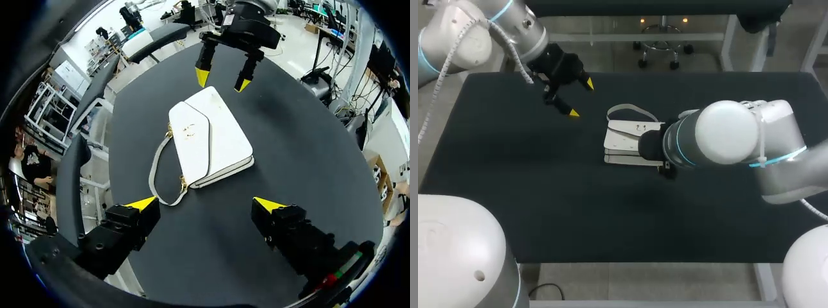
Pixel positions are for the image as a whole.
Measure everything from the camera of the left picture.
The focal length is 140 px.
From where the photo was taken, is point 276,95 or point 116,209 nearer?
point 116,209

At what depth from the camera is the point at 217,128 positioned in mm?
250

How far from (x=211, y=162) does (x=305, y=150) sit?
8.18 inches

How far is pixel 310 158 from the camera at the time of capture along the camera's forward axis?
22.4cm

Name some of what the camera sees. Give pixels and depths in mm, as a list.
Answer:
- bag (208, 144): 242 mm

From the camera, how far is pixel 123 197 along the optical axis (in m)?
0.34

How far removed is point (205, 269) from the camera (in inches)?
8.08

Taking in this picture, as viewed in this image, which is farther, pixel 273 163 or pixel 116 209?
pixel 273 163

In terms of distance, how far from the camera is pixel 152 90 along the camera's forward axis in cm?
48.7

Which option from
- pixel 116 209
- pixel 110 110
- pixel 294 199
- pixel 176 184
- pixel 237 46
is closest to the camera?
pixel 116 209

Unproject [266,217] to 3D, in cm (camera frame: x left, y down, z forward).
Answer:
(-4.2, 4.4, 7.8)

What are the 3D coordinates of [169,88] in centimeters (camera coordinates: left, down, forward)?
(13.1, -23.5, 45.2)

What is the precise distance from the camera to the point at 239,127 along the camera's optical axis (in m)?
0.24

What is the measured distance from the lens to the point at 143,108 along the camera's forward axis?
1.497ft

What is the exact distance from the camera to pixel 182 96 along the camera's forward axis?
1.333ft

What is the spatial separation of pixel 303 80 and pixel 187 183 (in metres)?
1.15

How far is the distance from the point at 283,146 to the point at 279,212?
0.746 feet

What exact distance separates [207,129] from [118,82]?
4.17 m
